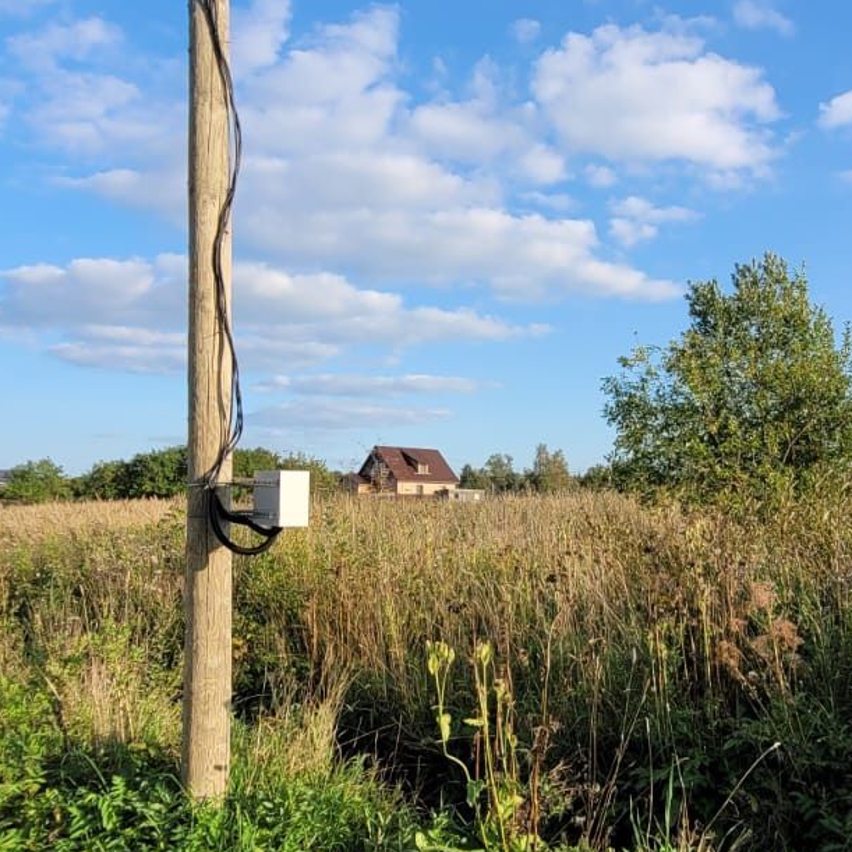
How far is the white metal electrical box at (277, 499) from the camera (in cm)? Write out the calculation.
Endpoints: (281, 469), (281, 529)
Physical size ≈ 20.8 cm
Size in the image = 529 - 469 = 60 px
Focal length ≈ 780 px
Distance from the camera = focal length · physical size / size in the image = 780 · 20.8 / 60 = 270.4 cm
